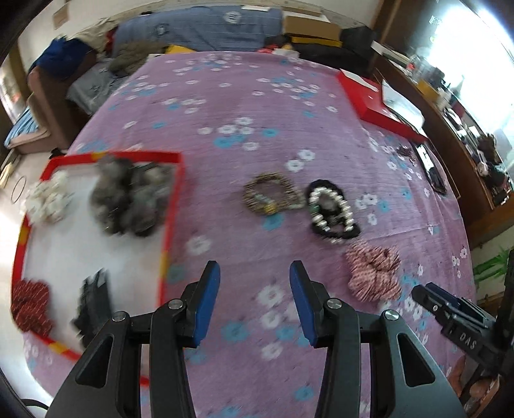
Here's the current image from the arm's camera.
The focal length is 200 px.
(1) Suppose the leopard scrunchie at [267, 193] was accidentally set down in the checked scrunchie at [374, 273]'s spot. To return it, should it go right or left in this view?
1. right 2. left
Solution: 2. left
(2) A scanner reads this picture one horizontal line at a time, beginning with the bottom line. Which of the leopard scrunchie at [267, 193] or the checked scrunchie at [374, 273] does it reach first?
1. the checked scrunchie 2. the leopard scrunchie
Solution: 1. the checked scrunchie
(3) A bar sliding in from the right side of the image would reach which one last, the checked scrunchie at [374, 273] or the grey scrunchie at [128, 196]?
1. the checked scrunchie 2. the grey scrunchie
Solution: 2. the grey scrunchie
